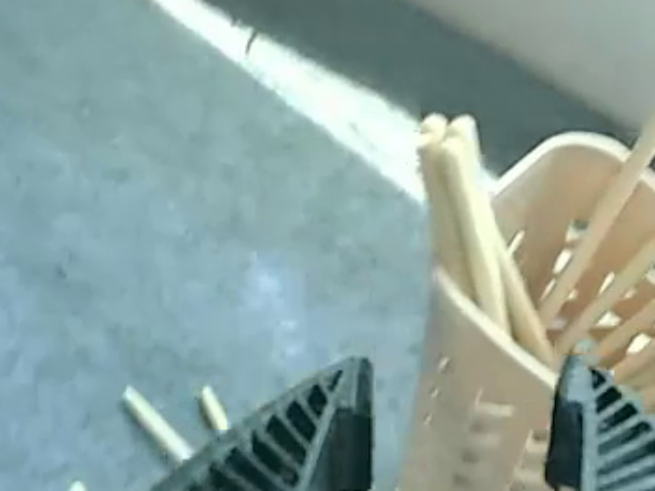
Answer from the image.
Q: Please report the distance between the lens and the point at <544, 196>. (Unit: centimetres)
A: approx. 23 centimetres
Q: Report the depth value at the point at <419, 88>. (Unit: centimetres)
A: approx. 50 centimetres
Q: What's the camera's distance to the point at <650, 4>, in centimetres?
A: approx. 44 centimetres
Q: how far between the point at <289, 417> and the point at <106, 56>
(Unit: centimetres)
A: approx. 43 centimetres
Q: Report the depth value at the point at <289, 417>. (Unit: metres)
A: approx. 0.12 metres
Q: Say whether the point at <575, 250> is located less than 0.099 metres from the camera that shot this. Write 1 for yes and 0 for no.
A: 0
